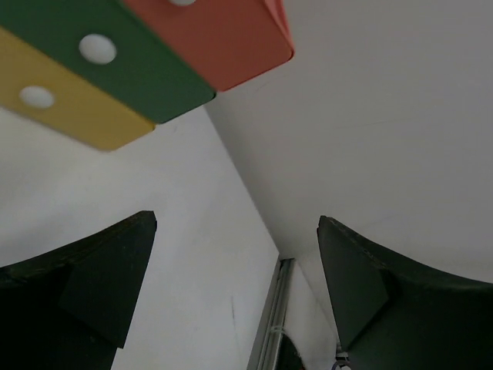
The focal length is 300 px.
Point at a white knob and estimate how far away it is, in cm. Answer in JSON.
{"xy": [96, 48], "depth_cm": 19.9}
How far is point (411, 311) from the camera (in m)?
0.07
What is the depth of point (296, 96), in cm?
55.7
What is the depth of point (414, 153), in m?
0.54
